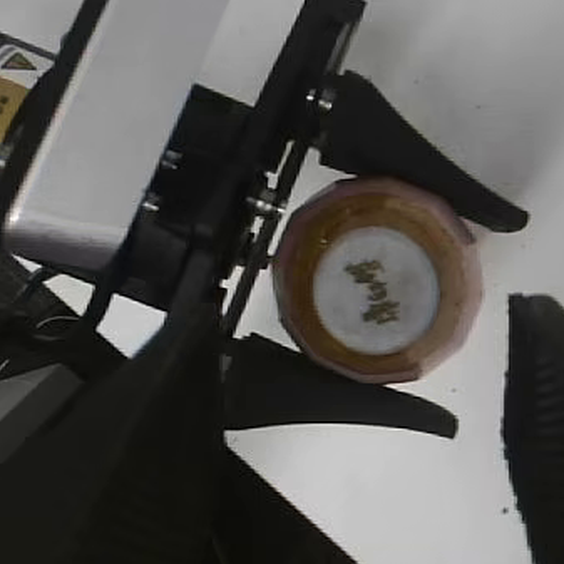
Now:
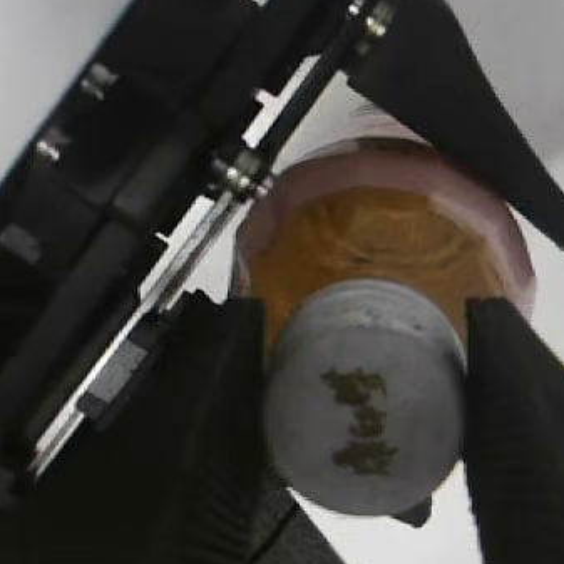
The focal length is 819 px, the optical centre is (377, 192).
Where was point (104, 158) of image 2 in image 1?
[185, 203]
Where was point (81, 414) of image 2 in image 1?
hidden
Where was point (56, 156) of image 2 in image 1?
[156, 209]
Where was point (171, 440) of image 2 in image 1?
on the gripper
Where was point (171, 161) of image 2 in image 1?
[224, 199]
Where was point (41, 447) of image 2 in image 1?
hidden
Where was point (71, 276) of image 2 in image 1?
[169, 296]
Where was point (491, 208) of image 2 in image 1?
[430, 210]
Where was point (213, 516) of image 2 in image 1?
on the gripper
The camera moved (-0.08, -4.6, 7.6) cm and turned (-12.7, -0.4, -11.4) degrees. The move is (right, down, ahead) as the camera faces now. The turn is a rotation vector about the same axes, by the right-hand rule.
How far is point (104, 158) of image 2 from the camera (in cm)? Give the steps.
Match in image 1: (185, 203)
Lens distortion: small
Without the rotation = (185, 203) rotated by (12.7, 0.4, 11.4) degrees = (206, -19)
Parallax in y = -19 - 158 = -177 px
Pixels from centre = -19 - 192 = -211 px
Depth = (focal length × move down - pixels from centre × move ahead) / parallax = (819 × (-4.6) - (-211) × 7.6) / (-177) = (-3767.4 - (-1603.6)) / (-177) = -2163.8 / (-177) = 12.2 cm
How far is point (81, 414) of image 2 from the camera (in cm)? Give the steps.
Match in image 1: hidden, so can't triangulate
Estimated depth ≈ 16.1 cm
